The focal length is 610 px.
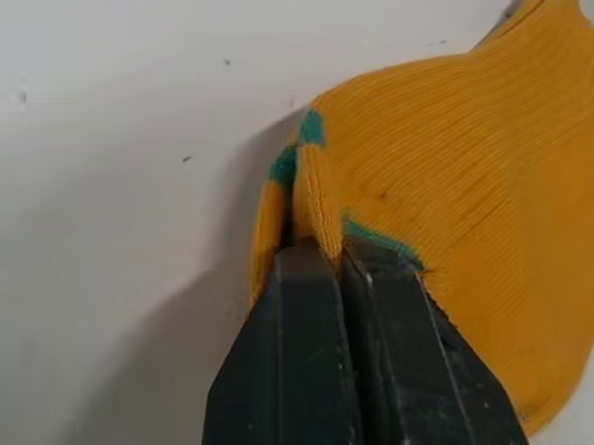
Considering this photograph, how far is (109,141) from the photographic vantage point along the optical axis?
109mm

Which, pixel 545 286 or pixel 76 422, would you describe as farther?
pixel 545 286

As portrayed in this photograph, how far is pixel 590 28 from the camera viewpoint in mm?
217

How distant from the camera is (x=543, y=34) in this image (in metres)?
0.200

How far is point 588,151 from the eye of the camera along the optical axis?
183mm

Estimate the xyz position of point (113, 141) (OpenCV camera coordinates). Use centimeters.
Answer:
(-3.3, -1.5, 11.0)

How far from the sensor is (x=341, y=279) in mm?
82

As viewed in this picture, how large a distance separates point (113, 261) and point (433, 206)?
65 millimetres

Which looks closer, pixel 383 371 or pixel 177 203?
pixel 383 371

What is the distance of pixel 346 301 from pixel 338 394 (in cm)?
1.7

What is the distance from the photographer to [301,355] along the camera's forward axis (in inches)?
2.62

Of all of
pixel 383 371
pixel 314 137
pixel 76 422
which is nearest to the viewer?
pixel 383 371

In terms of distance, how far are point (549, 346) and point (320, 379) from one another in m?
0.086

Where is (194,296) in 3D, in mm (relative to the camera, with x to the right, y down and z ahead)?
(-17, 12, 105)

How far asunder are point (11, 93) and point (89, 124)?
0.046 feet

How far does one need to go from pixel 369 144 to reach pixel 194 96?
0.037 meters

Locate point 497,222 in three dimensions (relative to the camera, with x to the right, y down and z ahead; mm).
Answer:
(44, 0, 138)

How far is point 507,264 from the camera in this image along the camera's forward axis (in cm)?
13.5

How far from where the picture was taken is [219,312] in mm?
106

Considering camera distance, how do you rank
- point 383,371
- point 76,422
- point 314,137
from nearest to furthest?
point 383,371, point 76,422, point 314,137

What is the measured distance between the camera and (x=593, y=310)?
6.02 inches

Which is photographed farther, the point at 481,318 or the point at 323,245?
the point at 481,318
